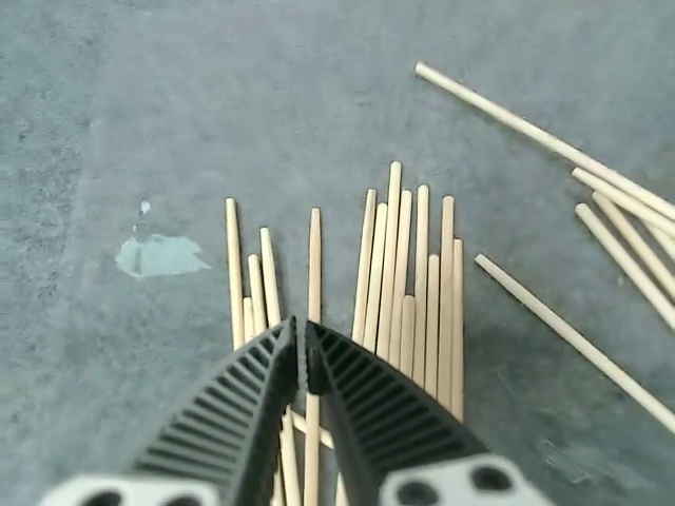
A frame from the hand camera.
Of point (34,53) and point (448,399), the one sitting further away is point (34,53).
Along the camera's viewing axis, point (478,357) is 21.6cm out.
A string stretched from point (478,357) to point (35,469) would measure 21.1cm.
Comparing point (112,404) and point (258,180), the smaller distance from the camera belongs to point (112,404).
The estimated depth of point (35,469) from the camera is 22.0cm.
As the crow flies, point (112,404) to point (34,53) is 25.3cm.
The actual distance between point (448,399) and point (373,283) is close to 6.2cm.
